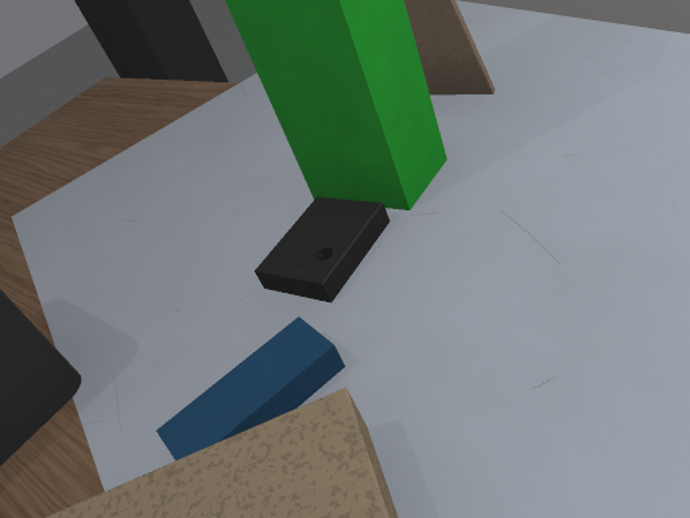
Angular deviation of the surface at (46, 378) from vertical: 0 degrees
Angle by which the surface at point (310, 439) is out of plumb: 90 degrees
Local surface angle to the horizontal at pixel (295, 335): 0 degrees
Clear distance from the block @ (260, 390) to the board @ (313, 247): 0.9 inches
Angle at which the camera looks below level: 37 degrees
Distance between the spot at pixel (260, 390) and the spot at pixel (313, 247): 3.6 inches
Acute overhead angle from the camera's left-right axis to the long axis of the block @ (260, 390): 38 degrees
